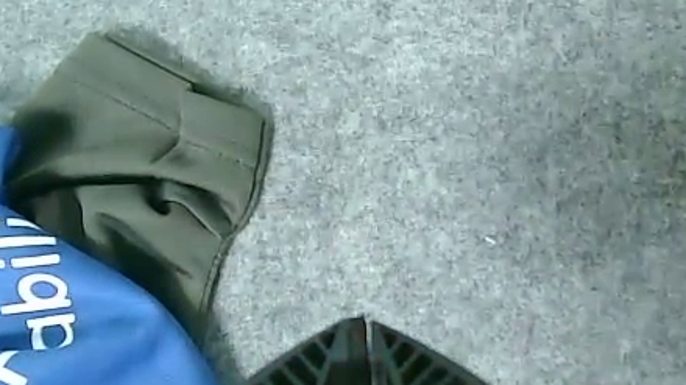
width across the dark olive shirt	8.3 centimeters
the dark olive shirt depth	22.2 centimeters
